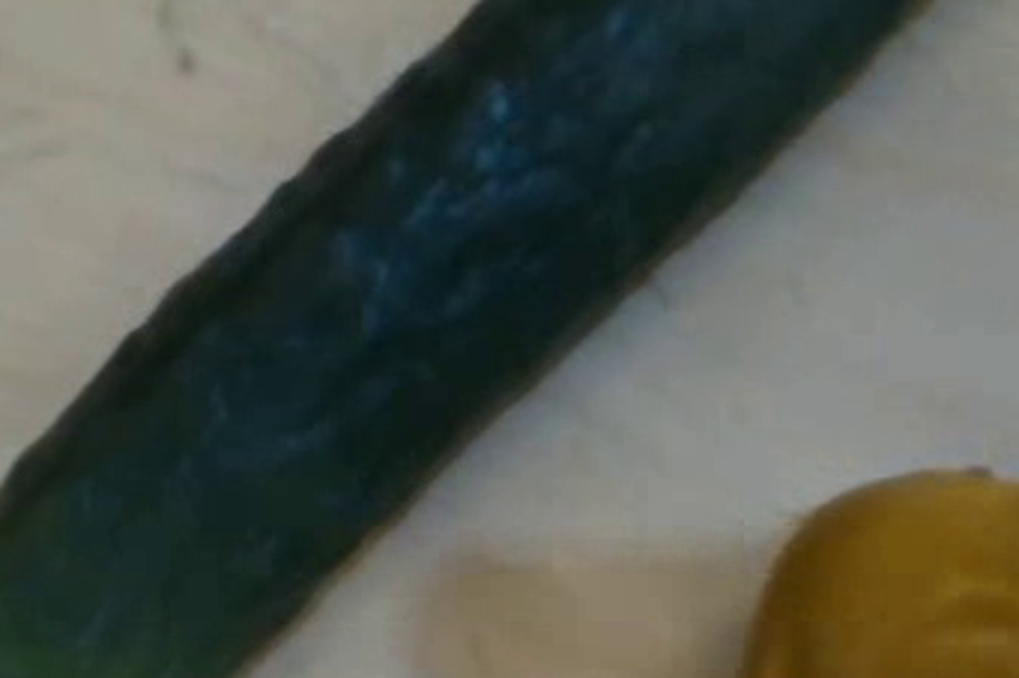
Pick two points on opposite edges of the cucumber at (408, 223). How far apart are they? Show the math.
Physical size ≈ 3.8 cm
Endpoints: (330, 142), (544, 363)
Size in pixels = √((544 − 330)² + (363 − 142)²) = 308 px
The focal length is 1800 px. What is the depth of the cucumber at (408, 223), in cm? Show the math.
Depth = focal length × physical size / size in pixels = 1800 × 3.8 / 308 = 22.2 cm
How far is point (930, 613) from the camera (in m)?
0.199
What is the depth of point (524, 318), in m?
0.225
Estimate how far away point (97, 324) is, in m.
0.261
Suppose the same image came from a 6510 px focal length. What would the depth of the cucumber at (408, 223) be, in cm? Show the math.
Depth = focal length × physical size / size in pixels = 6510 × 3.8 / 308 = 80.3 cm
